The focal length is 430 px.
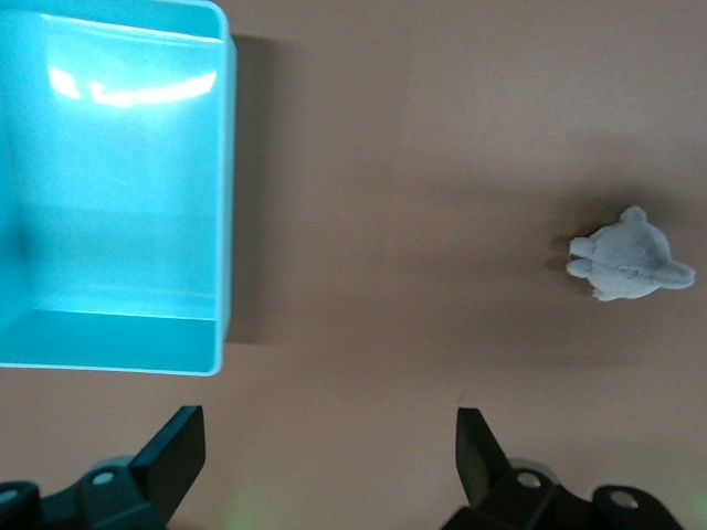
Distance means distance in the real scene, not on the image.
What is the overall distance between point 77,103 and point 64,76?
0.081 feet

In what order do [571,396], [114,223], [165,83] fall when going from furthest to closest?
[571,396] → [114,223] → [165,83]

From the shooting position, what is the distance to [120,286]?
48.0 cm

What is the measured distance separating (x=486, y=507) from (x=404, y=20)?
1.458 ft

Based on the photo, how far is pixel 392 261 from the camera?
1.646ft

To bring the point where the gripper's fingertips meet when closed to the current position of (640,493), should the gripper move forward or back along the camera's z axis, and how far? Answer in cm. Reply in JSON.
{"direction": "back", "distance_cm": 6.8}

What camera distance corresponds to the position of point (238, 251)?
18.90 inches

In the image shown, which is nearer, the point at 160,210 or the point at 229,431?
the point at 160,210

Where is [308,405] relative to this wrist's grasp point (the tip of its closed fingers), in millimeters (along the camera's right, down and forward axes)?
(-52, 115, 391)

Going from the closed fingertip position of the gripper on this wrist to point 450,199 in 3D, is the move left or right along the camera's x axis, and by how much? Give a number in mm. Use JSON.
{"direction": "right", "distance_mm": 116}

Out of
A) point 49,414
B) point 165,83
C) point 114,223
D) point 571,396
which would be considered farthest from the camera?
point 571,396

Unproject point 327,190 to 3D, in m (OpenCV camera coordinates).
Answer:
(-0.032, -0.087, 0.468)

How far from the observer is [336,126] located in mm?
447

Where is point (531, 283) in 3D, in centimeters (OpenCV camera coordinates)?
(21.7, 1.7, 53.0)

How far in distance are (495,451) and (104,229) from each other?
0.47 meters

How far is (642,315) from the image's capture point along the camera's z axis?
0.56 metres

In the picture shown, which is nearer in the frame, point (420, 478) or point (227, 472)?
point (227, 472)

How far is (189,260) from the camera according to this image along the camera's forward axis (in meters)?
0.48

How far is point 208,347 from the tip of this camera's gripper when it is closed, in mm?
324

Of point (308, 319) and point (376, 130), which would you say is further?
point (308, 319)

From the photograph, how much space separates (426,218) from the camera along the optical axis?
1.604ft

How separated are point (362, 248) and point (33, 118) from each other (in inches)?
13.98

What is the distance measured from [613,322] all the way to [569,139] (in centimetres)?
25.4

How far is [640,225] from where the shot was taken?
1.542ft

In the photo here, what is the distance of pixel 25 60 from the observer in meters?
0.40

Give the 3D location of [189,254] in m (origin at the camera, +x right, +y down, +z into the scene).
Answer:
(-0.187, -0.017, 0.476)

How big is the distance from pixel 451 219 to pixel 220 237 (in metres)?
0.26
